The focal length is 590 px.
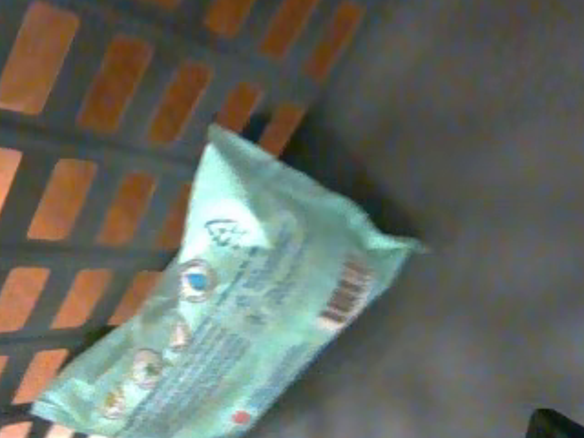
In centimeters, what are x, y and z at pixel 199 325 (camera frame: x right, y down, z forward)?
(-2.9, 3.4, 18.4)

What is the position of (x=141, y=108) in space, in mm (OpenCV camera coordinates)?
(-42, -31, 164)

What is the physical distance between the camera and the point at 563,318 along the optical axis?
18.3 centimetres

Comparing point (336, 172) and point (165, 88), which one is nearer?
point (165, 88)

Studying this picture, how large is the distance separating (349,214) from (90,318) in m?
0.096

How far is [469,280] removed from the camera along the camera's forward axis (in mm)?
198

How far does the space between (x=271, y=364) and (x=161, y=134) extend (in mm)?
84

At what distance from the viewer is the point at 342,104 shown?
0.214 m

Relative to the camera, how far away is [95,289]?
0.193m

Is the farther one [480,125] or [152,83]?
[480,125]

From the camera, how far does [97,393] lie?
0.642 feet

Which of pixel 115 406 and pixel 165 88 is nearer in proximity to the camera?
pixel 165 88

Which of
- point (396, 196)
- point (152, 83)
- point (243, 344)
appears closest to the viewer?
point (152, 83)

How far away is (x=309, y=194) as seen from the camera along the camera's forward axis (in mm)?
193

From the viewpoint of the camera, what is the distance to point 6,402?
19.6cm

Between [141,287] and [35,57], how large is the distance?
9.6 centimetres

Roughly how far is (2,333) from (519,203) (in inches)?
6.54

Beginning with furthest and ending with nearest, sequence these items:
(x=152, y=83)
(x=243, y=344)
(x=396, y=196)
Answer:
(x=396, y=196), (x=243, y=344), (x=152, y=83)

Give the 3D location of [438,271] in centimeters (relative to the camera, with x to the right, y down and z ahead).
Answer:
(4.9, 1.8, 20.3)

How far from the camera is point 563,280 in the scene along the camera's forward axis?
183 mm

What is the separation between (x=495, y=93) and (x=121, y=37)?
0.386 feet

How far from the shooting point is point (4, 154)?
5.61 inches

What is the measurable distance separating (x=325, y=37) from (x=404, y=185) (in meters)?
0.057
